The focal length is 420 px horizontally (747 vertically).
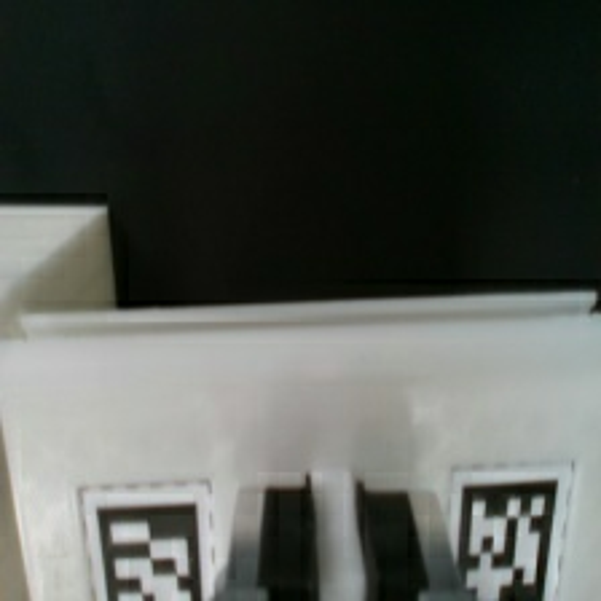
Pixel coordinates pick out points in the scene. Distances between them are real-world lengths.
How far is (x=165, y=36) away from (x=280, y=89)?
0.04m

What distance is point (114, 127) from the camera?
0.14m

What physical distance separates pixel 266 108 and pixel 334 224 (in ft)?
0.10

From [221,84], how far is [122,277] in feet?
0.17

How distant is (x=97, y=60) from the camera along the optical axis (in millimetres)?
134

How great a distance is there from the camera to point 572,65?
0.13 meters

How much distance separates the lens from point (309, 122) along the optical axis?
137 mm

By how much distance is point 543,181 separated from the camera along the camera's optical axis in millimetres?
140

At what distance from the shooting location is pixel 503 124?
137 mm

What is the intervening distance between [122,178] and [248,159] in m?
0.04

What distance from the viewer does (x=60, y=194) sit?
0.14 metres

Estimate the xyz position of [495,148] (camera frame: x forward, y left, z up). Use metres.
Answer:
(0.138, -0.062, 0.027)

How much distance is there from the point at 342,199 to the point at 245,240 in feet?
0.11

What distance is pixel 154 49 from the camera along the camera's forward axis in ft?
0.44

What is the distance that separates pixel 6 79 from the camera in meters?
0.13

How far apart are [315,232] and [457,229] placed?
4.8cm

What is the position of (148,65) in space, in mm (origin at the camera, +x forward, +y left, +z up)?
(134, 49, 41)

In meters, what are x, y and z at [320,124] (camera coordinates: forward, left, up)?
(0.137, -0.005, 0.031)
